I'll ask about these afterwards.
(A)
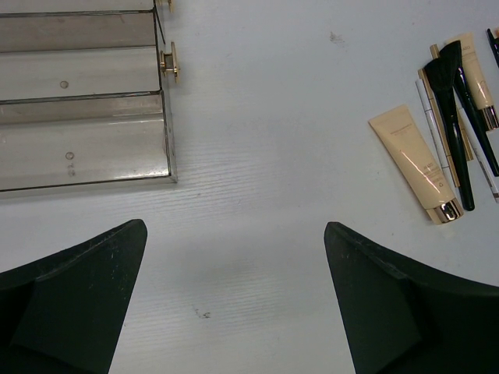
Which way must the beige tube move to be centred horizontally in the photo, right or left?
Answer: left
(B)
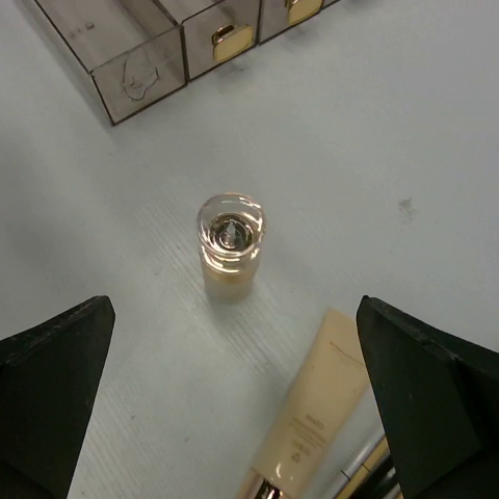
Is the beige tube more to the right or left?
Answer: right
